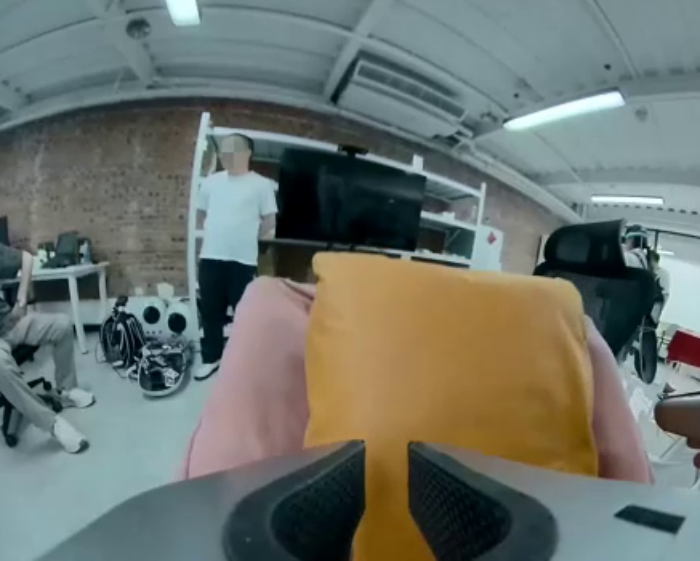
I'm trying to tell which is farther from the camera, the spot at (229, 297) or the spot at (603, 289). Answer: the spot at (229, 297)
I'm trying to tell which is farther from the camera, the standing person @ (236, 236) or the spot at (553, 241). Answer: the standing person @ (236, 236)
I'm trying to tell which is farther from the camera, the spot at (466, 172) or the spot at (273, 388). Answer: the spot at (466, 172)
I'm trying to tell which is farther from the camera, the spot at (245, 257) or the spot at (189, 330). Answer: the spot at (189, 330)
